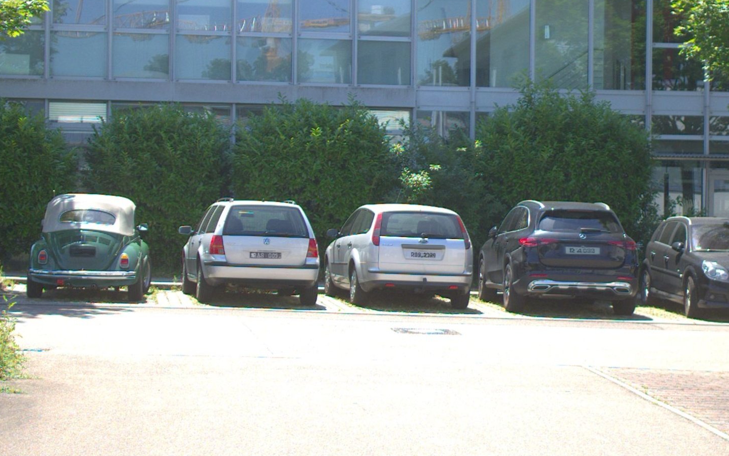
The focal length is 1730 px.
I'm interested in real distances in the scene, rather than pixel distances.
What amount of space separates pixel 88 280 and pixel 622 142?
11.3 m

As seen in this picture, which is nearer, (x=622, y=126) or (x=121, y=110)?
(x=622, y=126)

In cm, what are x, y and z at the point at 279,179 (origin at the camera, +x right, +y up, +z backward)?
(-147, 84, -3015)

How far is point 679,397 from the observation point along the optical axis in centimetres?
1433

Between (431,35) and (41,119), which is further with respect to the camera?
(431,35)

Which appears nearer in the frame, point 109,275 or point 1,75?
point 109,275

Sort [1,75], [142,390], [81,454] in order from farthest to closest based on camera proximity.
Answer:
1. [1,75]
2. [142,390]
3. [81,454]

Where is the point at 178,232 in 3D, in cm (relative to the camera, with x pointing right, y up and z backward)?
(-328, -8, -3059)

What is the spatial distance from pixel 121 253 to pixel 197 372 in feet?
29.9

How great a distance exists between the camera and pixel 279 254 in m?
24.0

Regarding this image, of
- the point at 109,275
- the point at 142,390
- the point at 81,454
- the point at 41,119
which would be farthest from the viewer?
the point at 41,119

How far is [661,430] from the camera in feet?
38.9

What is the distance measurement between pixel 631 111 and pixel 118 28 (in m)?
10.4

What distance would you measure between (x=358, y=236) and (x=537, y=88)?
903 centimetres

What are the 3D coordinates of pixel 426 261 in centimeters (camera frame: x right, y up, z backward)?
(89, -47, -2461)

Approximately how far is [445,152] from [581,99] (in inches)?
130

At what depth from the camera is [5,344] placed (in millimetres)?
14303

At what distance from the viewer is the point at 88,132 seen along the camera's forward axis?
3378cm

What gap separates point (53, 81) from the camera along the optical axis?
33.3m

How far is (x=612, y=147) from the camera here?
30.9 m

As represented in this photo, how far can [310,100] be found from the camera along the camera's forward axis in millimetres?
34156

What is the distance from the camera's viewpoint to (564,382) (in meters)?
15.0

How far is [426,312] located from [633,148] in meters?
8.46
